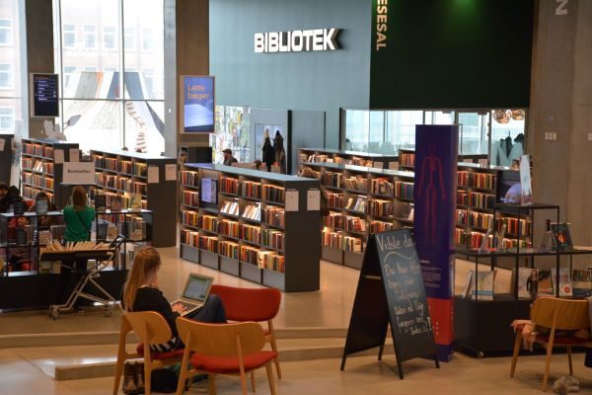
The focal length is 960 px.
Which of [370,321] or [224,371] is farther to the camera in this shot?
[370,321]

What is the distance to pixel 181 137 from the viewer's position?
1892 centimetres

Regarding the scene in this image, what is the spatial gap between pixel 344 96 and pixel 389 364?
40.2 feet

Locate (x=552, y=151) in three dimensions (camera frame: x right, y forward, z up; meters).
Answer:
(3.55, 13.32, 0.64)

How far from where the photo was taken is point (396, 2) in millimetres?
19453

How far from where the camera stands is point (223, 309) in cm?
729

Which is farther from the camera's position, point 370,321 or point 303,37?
point 303,37

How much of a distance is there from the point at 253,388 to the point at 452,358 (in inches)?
93.3

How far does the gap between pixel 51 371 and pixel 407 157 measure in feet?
35.9

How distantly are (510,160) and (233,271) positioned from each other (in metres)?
9.98

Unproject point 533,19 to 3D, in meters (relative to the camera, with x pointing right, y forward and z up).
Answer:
(5.11, 20.70, 3.84)

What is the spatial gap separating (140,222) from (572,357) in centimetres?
532

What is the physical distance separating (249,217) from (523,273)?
4.75 metres

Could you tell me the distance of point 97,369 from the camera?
8.12m

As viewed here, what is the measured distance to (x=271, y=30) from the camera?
915 inches

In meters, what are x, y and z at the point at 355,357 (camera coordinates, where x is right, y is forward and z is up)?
(0.56, 9.08, -1.52)

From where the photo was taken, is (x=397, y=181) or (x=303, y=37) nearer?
(x=397, y=181)

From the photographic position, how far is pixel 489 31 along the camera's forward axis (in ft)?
67.8

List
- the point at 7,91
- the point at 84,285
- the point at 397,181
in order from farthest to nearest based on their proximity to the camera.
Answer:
the point at 7,91 → the point at 397,181 → the point at 84,285

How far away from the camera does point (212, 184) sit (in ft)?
45.7

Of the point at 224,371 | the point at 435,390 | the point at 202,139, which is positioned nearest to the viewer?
the point at 224,371

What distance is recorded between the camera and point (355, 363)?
880 centimetres

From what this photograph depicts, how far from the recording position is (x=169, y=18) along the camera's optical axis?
62.7 ft
